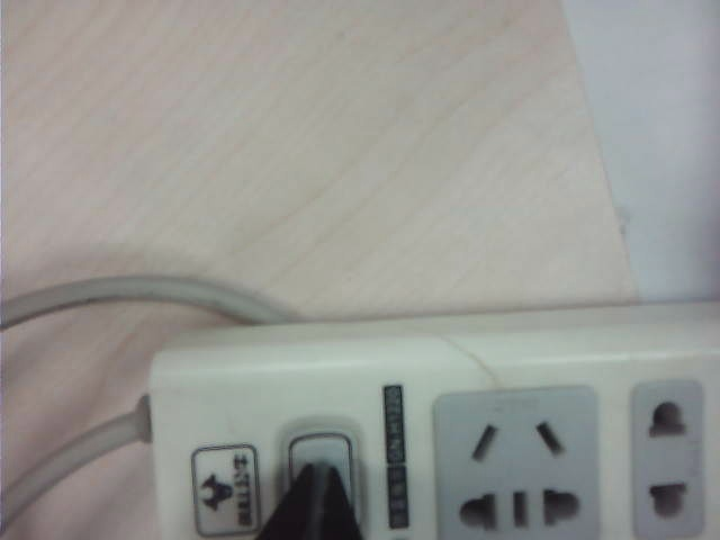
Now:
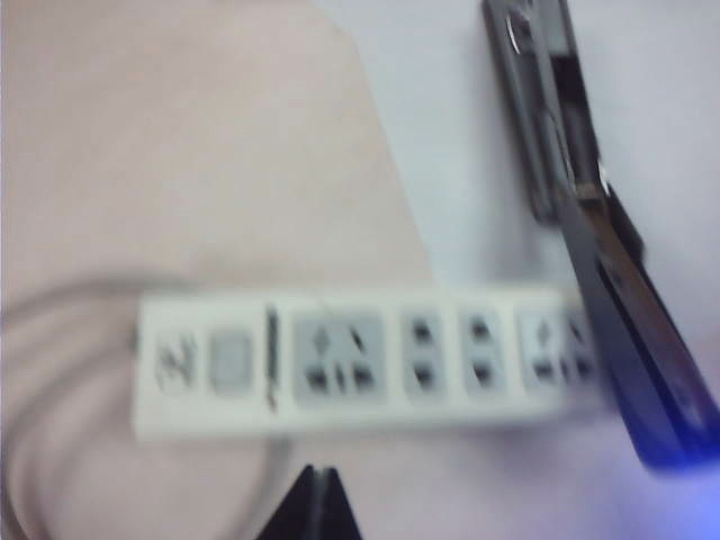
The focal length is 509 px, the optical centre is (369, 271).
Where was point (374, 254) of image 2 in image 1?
[531, 226]
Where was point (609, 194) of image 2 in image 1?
out of view
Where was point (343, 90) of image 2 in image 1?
out of view
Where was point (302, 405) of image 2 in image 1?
out of view
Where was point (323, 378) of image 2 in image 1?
[489, 508]
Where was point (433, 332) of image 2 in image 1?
[686, 416]
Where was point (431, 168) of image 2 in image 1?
[642, 62]
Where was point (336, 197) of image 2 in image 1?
[470, 120]
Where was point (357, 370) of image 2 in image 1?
[549, 495]
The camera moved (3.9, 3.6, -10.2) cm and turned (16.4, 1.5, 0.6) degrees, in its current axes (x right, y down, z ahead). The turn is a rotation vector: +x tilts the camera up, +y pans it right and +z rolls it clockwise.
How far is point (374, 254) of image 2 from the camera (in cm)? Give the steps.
In image 1: (531, 226)
Lens distortion: small
Corrected for the turn = (531, 226) rotated by (-16.4, -1.5, -0.6) degrees = (519, 371)
Disparity in x = 519 - 374 = 145 px
Pixels from centre = 519 - 369 = 150 px
Depth = (focal length * move right - pixels from centre * move ahead) / disparity = (509 * 3.9 - 150 * (-10.2)) / 145 = (1985.1 - (-1530)) / 145 = 3515.1 / 145 = 24.2 cm
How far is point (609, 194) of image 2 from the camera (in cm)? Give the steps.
In image 1: out of view, so can't triangulate
Depth by eye ~ 21.6 cm
